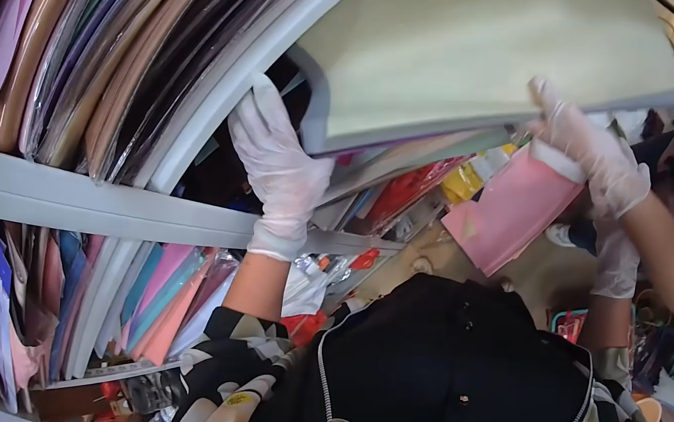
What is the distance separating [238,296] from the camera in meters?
0.340

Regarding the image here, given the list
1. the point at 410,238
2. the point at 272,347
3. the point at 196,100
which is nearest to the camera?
the point at 196,100

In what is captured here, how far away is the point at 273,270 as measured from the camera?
348mm

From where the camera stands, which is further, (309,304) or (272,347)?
(309,304)

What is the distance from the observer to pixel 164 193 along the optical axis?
306mm

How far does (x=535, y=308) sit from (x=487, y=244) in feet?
1.246

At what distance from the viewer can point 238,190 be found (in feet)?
1.580

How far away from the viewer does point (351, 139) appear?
1.117 feet

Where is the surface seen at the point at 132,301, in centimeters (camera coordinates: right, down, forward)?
(-43.2, 18.8, 51.9)

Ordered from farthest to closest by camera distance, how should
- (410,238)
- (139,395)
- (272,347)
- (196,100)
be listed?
(410,238) > (139,395) > (272,347) > (196,100)

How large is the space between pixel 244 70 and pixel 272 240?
0.187 meters

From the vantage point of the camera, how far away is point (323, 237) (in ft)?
2.287

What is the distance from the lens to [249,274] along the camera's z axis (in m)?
0.342

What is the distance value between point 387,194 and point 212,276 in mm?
504

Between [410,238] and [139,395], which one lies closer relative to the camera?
[139,395]

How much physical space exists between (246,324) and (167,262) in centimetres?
30.5

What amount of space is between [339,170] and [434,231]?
2.983ft

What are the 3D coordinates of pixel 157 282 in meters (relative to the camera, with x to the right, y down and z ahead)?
(-0.365, 0.144, 0.534)

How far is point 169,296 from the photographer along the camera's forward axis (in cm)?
55.0

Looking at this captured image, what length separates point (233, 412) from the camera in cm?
18.1

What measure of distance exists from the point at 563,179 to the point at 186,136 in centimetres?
126.5

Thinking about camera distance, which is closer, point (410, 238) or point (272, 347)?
point (272, 347)

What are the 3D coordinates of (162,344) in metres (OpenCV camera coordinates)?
(-0.446, 0.332, 0.630)
